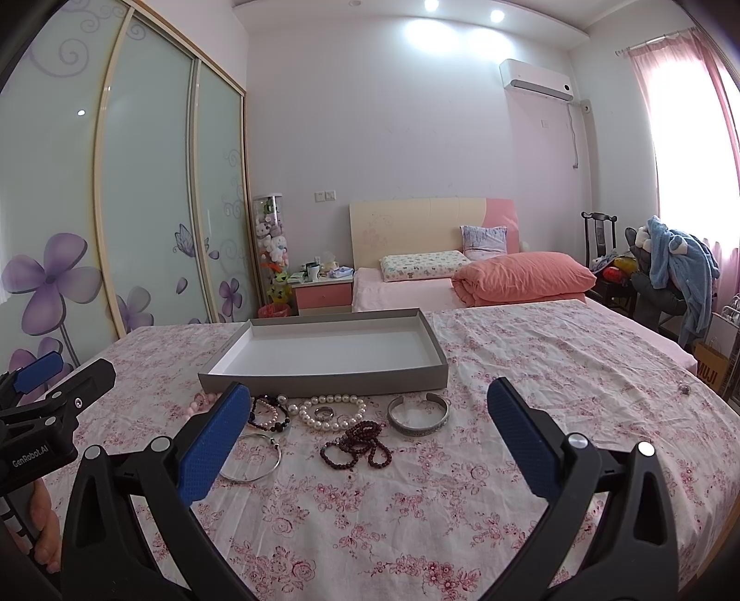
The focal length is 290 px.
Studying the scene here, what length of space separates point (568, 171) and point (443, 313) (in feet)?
9.205

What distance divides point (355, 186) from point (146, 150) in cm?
163.6

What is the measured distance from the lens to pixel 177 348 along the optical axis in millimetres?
471

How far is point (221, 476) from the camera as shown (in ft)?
0.660

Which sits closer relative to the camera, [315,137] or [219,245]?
[219,245]

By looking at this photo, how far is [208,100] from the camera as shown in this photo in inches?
53.80

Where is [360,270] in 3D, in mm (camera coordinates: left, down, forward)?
(71, -235, 2282)

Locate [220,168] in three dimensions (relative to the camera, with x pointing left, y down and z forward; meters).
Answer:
(1.076, -0.947, 1.694)

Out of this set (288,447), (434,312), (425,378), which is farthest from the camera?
(434,312)

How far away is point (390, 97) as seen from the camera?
199.0cm

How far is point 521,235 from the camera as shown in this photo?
7.712 feet

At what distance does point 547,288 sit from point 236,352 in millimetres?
1273

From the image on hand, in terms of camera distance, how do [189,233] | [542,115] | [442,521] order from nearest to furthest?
[442,521]
[189,233]
[542,115]

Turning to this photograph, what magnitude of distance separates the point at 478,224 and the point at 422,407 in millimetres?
2265

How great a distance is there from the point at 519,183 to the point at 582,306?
2.199 metres

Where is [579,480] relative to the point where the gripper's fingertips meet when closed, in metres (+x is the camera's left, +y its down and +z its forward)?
(-0.049, 0.006, -0.086)

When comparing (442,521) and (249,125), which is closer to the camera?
(442,521)

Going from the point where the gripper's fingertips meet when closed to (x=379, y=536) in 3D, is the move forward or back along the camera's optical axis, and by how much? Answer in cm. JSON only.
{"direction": "forward", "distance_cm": 2.2}

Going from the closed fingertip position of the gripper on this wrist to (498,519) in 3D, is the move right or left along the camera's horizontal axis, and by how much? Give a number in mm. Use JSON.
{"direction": "right", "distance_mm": 94}

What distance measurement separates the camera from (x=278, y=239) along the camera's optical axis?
7.059 feet

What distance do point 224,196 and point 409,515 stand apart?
2.156m

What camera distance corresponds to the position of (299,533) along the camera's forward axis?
15.3cm

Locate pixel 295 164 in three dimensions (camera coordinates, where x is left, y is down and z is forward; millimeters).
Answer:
(626, -1136, 2153)

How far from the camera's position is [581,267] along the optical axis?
3.767 feet

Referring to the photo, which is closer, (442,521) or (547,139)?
(442,521)

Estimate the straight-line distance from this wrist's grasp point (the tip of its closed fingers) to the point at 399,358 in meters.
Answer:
0.278

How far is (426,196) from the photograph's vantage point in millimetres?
2254
